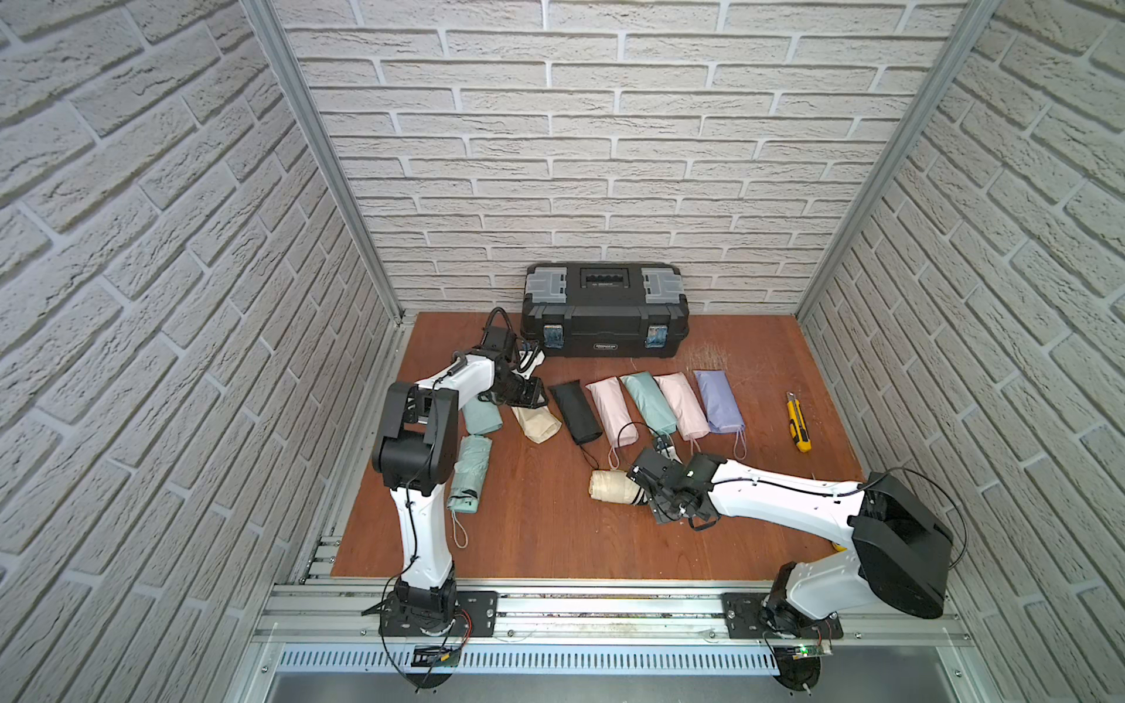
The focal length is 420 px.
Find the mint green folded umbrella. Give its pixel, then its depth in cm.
(474, 451), 91.0 cm
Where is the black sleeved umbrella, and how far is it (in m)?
(572, 401), 1.016 m
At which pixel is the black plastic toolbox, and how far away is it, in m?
(568, 310), 0.999 m
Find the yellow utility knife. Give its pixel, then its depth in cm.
(798, 428), 98.1 cm
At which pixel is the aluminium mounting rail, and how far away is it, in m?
(544, 631), 0.744 m
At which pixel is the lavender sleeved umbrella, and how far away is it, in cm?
(723, 413), 99.4 cm
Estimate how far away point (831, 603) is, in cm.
58.0
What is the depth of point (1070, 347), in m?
0.575
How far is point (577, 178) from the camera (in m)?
0.961
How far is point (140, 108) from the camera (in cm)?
51.8
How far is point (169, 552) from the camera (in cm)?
57.4
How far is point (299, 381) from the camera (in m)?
0.835
